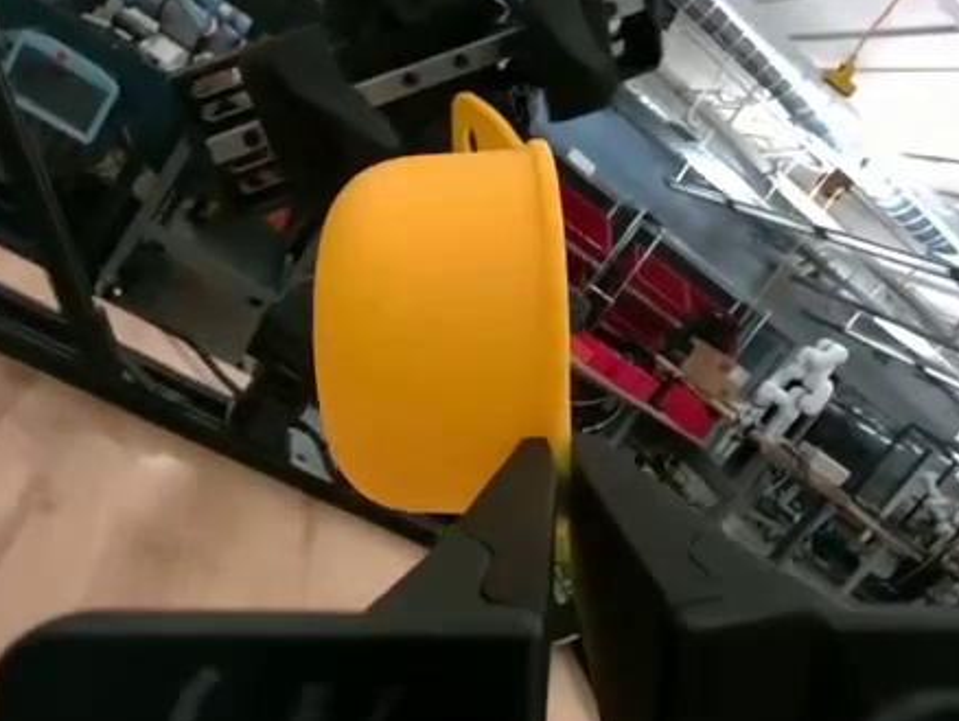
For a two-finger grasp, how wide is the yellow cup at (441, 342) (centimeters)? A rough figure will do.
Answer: 4 cm
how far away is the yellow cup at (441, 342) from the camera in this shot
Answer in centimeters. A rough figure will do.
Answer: 11 cm
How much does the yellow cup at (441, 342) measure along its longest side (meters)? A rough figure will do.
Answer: 0.06 m
